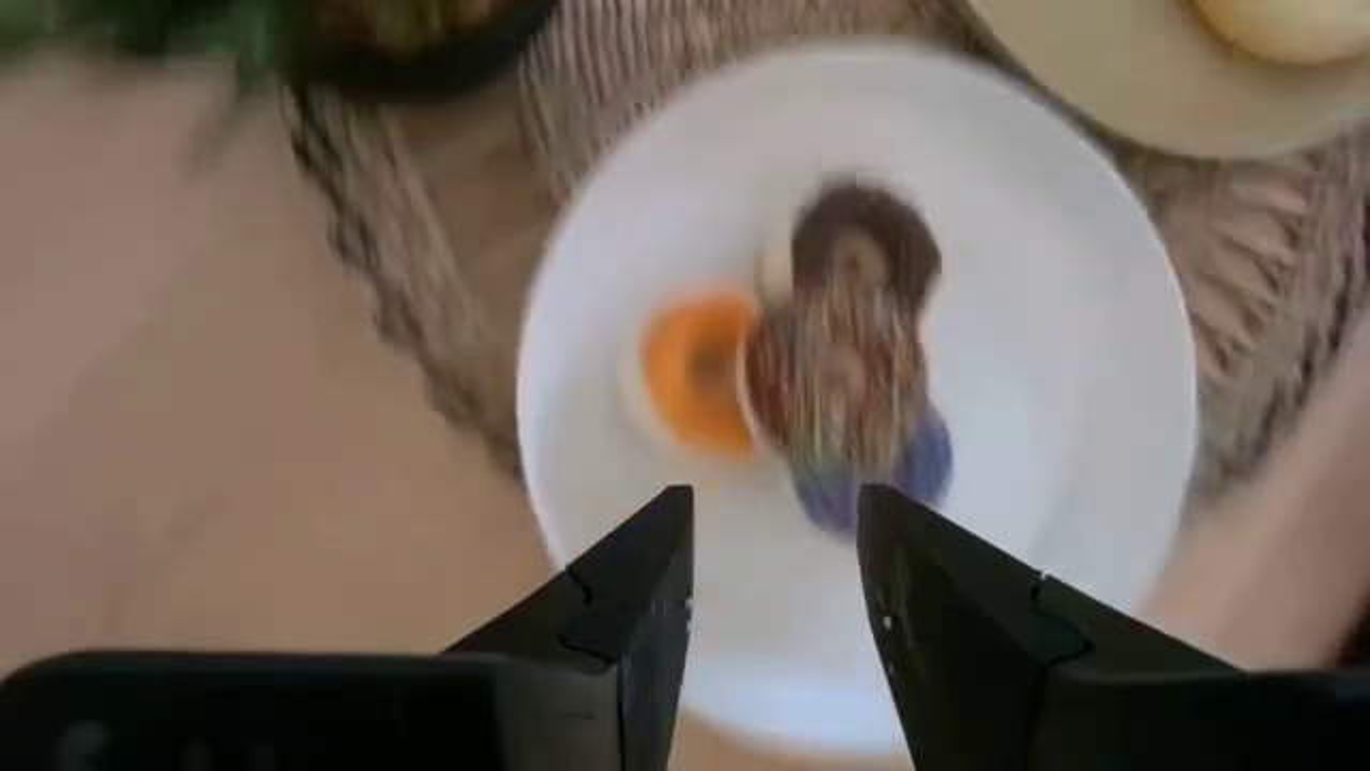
Question: What does the brown mini donut near (x=835, y=373) measure across, in cm?
Answer: 4.6 cm wide.

Question: Give me the depth of the brown mini donut near (x=835, y=373). Report lengths in cm.
Answer: Depth: 16.8 cm.

